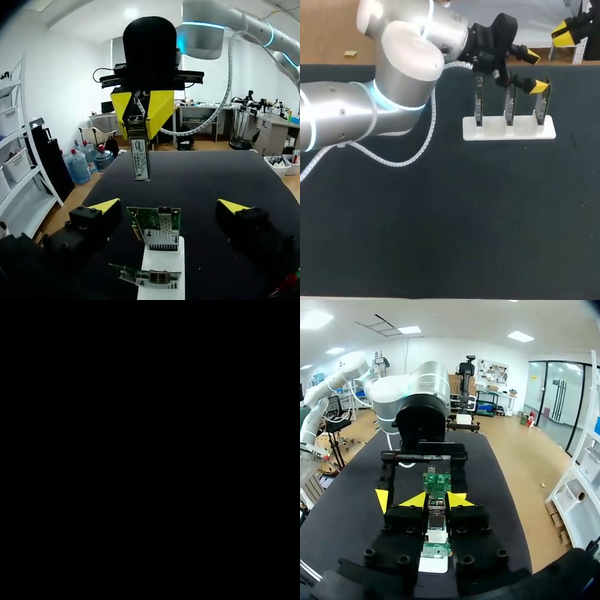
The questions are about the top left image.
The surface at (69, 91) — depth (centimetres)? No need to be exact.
Around 184 centimetres.
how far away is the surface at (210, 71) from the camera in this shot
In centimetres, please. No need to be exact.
Somewhere near 219 centimetres.
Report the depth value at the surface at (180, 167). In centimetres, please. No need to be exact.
Approximately 48 centimetres.
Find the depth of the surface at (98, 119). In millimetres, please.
Roughly 2842 millimetres.
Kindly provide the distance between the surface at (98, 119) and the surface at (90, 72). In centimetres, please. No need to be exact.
Looks like 113 centimetres.
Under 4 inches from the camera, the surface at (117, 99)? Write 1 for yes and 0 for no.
0
